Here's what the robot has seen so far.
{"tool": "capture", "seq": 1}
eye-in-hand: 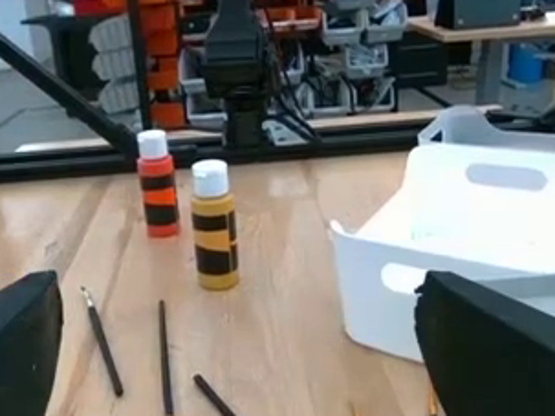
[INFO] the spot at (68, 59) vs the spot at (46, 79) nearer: spot at (46, 79)
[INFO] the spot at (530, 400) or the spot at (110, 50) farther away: spot at (110, 50)
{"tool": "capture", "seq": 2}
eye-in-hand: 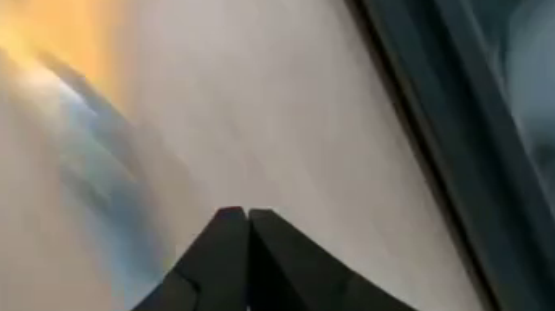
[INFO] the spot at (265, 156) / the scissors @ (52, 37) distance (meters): 0.061
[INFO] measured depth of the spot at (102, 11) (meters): 0.123
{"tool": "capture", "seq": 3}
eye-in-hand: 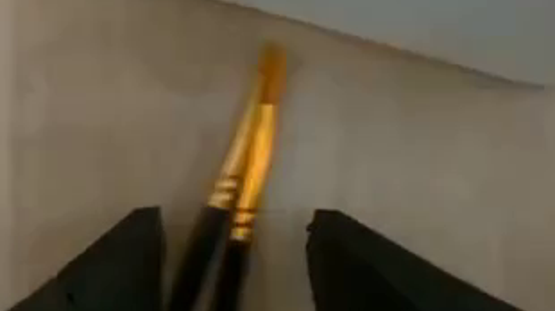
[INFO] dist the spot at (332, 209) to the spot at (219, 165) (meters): 0.022
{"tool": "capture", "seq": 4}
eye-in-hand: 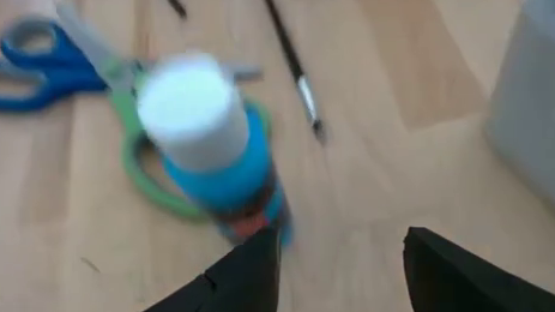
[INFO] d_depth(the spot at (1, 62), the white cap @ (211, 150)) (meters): 0.166
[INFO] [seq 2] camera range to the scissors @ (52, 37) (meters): 0.122
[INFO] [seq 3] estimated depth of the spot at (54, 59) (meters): 0.101
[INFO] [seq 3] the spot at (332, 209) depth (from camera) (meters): 0.108
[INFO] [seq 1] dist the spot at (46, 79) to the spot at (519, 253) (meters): 0.567
